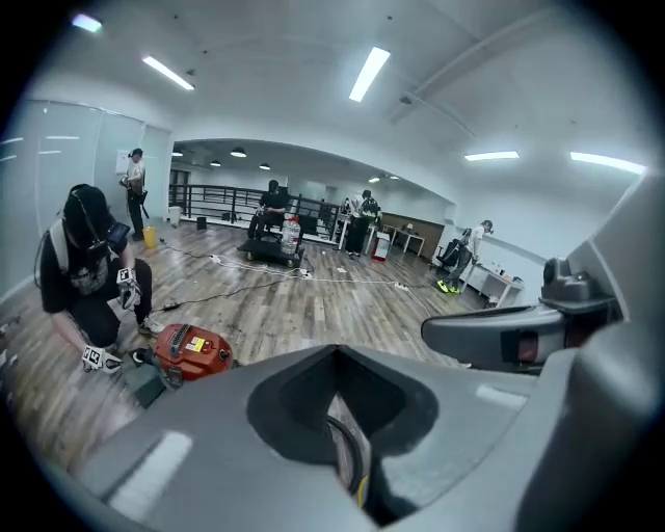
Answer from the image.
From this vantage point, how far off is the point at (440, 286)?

9.5 ft

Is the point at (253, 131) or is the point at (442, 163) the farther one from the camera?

The point at (442, 163)

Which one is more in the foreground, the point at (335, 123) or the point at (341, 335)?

The point at (341, 335)

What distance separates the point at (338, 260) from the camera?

10.2 ft

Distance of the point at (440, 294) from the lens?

8.4 ft

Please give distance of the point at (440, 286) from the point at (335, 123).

14.6 ft

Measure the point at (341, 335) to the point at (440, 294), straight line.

7.5 ft

